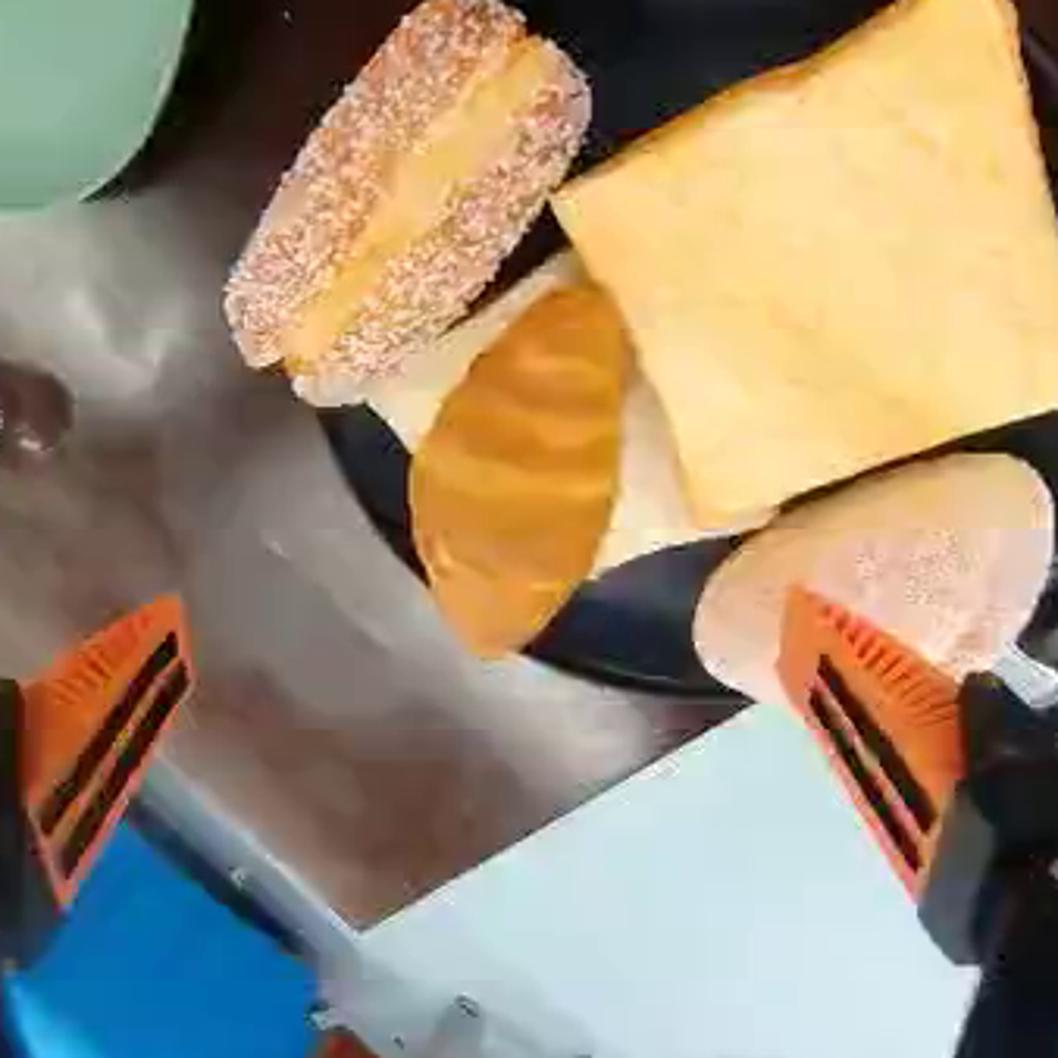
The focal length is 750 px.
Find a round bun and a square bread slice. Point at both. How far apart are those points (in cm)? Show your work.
Round bun: at (931, 546), depth: about 19.2 cm
Square bread slice: at (834, 264), depth: about 18.5 cm
Offset across the image: about 7.6 cm
Depth offset = 19.2 - 18.5 = 0.7 cm
Straight-line distance = sqrt(offset across the image^2 + depth offset^2) = sqrt(7.6^2 + 0.7^2) = 7.6 cm
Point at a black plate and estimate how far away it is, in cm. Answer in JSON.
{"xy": [674, 4], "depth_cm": 19.8}
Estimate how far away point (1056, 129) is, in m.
0.177
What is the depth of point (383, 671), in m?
0.364
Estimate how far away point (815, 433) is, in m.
0.206
